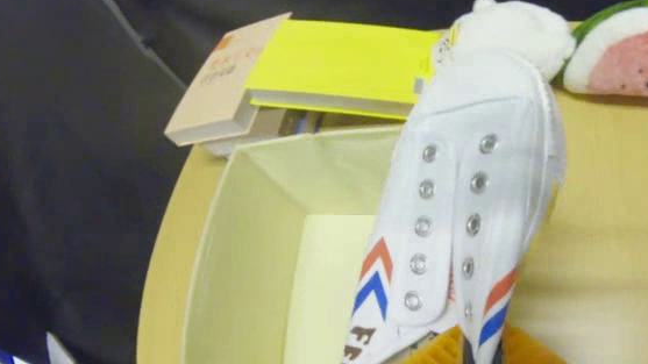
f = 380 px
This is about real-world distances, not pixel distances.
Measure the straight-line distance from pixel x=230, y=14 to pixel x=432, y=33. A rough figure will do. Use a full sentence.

The direct distance between pixel x=230, y=14 and pixel x=432, y=33 works out to 42 centimeters.

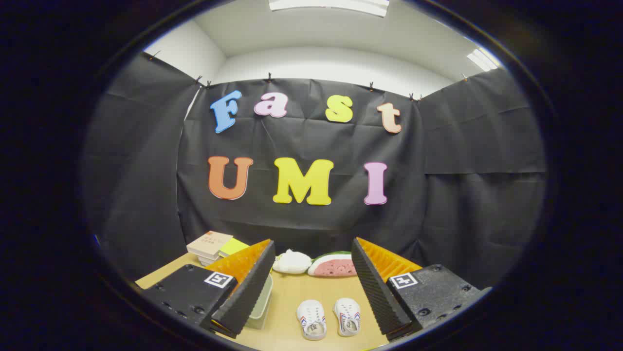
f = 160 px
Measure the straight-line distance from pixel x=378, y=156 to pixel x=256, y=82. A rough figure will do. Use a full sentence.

The direct distance between pixel x=378, y=156 and pixel x=256, y=82 works out to 92 centimeters.

